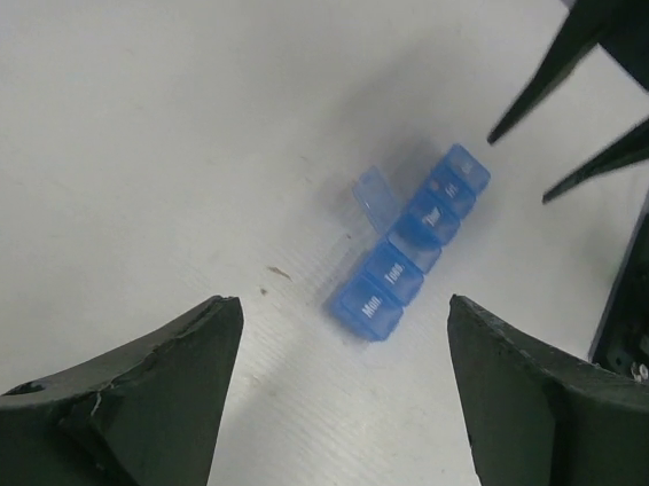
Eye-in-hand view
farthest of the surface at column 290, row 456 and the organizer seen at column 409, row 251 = organizer seen at column 409, row 251
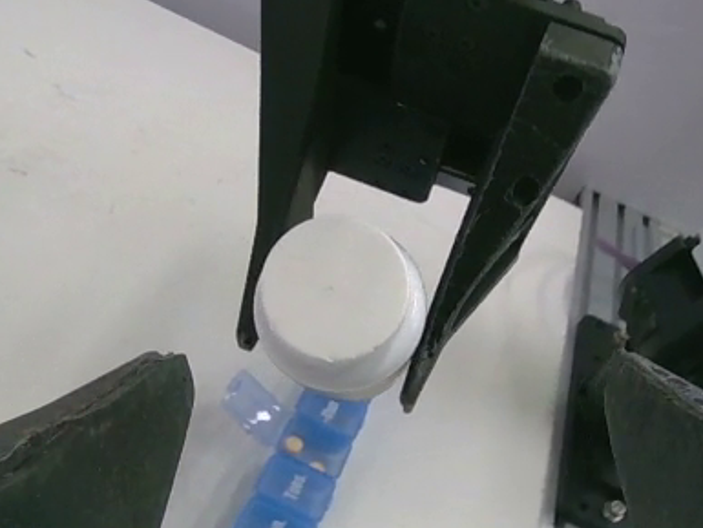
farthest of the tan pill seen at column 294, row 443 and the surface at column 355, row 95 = tan pill seen at column 294, row 443
